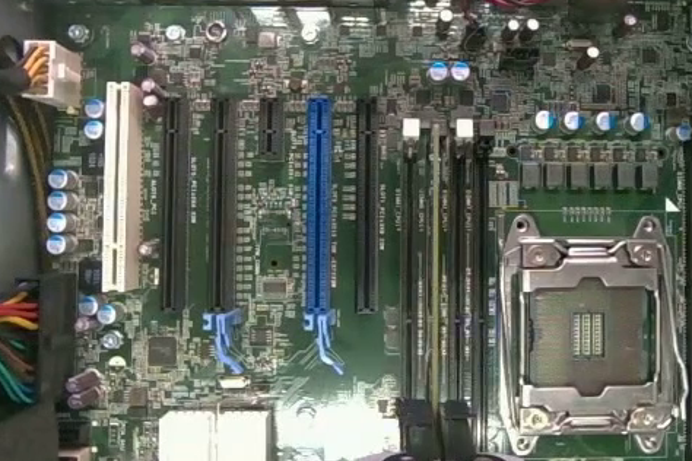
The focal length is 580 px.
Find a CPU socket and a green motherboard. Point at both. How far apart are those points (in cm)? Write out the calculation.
CPU socket: pixel (590, 362), depth: about 24.7 cm
Green motherboard: pixel (441, 150), depth: about 24.7 cm
Difference across the image: about 11.2 cm
Depth difference = 24.7 - 24.7 = 0.0 cm
Straight-line distance = sqrt(difference across the image^2 + depth difference^2) = sqrt(11.2^2 + 0.0^2) = 11.2 cm
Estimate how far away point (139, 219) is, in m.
0.24
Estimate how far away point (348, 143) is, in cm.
25.0
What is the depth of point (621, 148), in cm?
25.3
